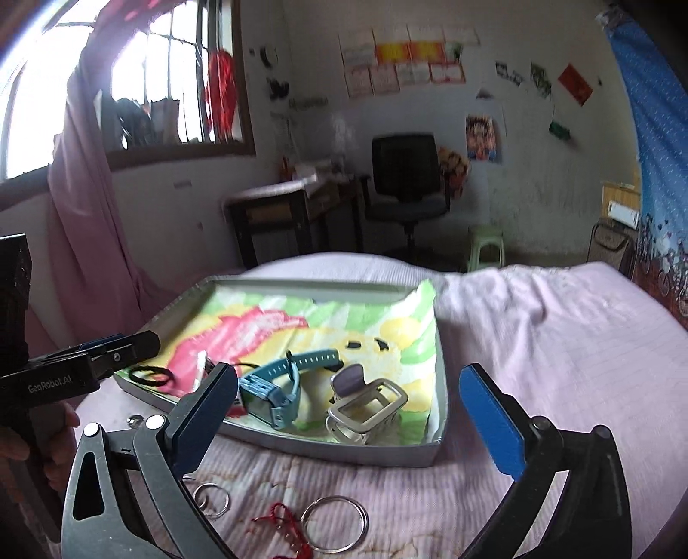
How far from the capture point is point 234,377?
0.322 ft

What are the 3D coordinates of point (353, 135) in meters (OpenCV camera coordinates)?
(0.057, -1.215, 1.820)

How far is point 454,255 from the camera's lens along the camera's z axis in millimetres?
1990

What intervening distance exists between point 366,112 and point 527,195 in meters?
1.457

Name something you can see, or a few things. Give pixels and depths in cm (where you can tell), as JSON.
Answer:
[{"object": "tray", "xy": [344, 452], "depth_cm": 15.5}, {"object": "red string", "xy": [280, 525]}, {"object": "watch", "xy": [275, 387], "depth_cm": 18.6}, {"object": "large metal ring", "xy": [336, 523]}, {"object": "office chair", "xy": [404, 181], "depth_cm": 168.0}]

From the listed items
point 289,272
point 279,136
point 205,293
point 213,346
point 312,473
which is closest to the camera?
point 312,473

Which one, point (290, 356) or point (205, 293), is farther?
point (205, 293)

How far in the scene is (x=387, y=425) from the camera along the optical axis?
0.611 ft

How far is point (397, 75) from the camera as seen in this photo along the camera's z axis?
1.531 meters

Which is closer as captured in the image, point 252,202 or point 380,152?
point 252,202

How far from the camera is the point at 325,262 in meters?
0.550

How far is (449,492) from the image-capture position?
13.0cm

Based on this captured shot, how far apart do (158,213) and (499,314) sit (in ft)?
3.293

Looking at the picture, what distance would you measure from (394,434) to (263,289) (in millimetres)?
301

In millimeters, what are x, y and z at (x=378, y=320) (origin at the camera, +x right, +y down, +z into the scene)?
(43, 40, 341)

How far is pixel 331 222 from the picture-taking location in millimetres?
2130

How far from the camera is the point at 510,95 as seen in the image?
135.1cm

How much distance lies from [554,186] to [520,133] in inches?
20.72
